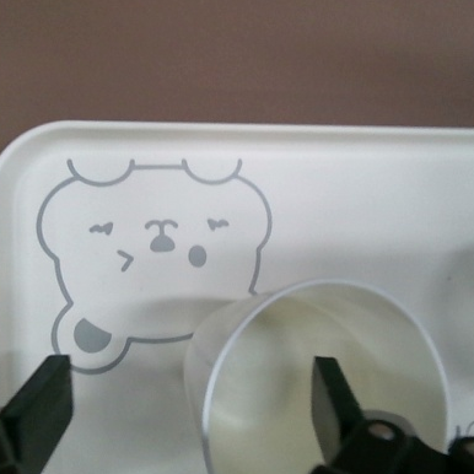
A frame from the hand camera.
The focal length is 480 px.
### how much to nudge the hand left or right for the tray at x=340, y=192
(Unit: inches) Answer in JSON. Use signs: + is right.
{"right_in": 3}

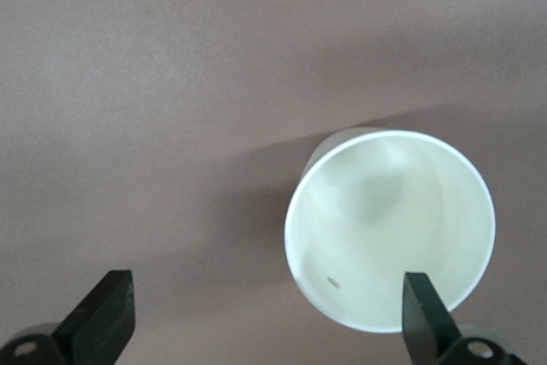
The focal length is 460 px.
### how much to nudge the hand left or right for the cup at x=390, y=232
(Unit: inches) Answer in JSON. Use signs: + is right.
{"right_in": 2}

